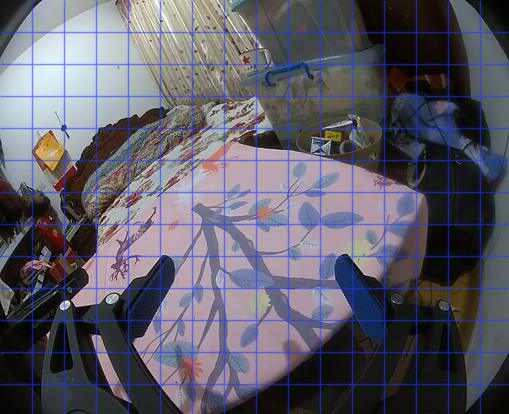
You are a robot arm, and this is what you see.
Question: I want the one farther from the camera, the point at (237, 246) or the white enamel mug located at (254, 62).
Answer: the white enamel mug located at (254, 62)

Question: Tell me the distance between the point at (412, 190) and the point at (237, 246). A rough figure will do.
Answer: roughly 26 centimetres

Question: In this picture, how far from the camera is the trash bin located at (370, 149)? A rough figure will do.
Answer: roughly 34 centimetres

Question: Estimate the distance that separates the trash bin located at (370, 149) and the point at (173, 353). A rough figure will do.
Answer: roughly 47 centimetres

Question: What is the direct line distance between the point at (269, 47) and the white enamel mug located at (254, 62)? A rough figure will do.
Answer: roughly 8 centimetres

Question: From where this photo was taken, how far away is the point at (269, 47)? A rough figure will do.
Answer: roughly 50 centimetres

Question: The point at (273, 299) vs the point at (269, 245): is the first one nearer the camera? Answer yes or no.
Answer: yes

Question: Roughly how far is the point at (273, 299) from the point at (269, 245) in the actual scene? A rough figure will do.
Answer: roughly 7 centimetres

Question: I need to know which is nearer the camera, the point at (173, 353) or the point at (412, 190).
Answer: the point at (173, 353)

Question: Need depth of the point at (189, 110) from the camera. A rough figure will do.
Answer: roughly 150 centimetres

